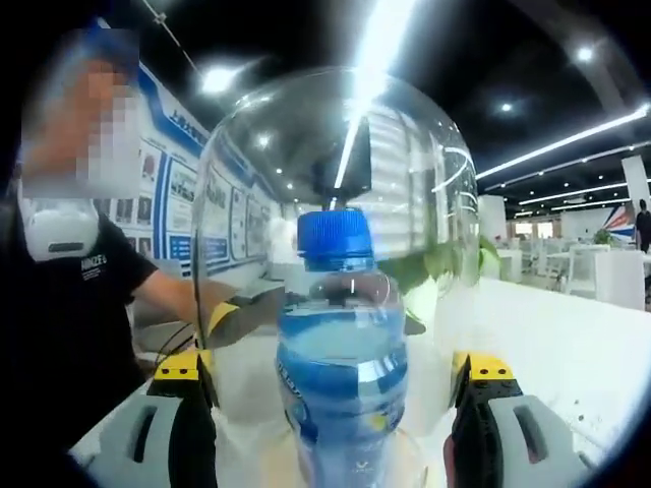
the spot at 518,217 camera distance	395cm.
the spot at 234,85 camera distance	180cm.
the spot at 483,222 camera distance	428cm.
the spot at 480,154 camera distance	286cm.
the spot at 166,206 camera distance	152cm.
